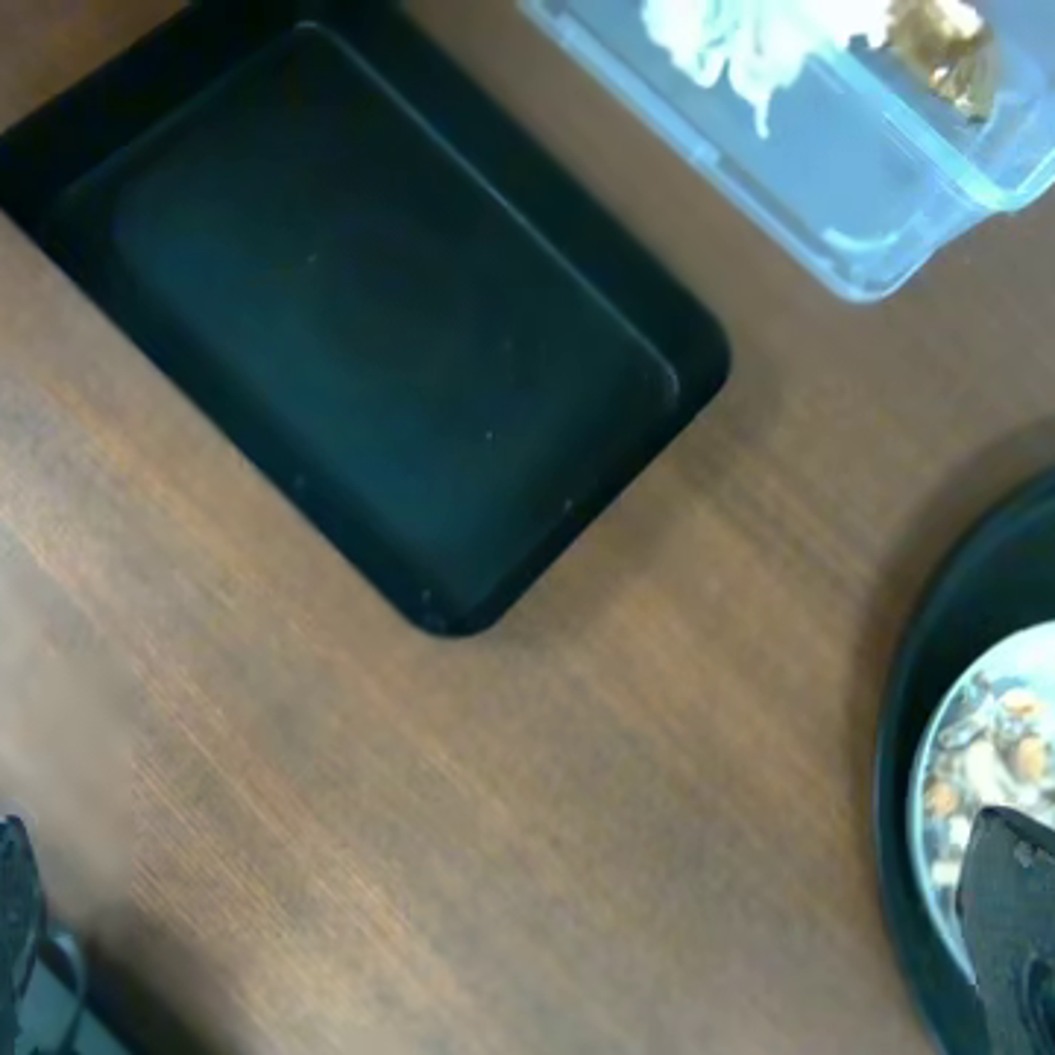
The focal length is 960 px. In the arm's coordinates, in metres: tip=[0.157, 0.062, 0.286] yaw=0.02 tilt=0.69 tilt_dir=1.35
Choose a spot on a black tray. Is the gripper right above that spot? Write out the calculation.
Black tray: at (303, 209)
Where the gripper would land: (360, 763)
Offset right in the image ≈ -0.036 m
Offset up in the image ≈ 0.242 m
Image right, in the arm's axes = (cos(yaw), sin(yaw)) = (cos(0.02), sin(0.02)) = (1.000, 0.020)
Image up, in the arm's axes = (-sin(yaw), cos(yaw)) = (-0.020, 1.000)
Move = offset right × image right + offset up × image up = -0.036 × (1.000, 0.020) + 0.242 × (-0.020, 1.000) = (-0.041, 0.241) m
Target = tip + move = (0.157, 0.062) + (-0.041, 0.241) = (0.116, 0.303) m
Length of the move = √((-0.041)² + 0.241²) = 0.244 m
Lined up (within 0.02 m)? 0.244 ≥ 0.02, so no
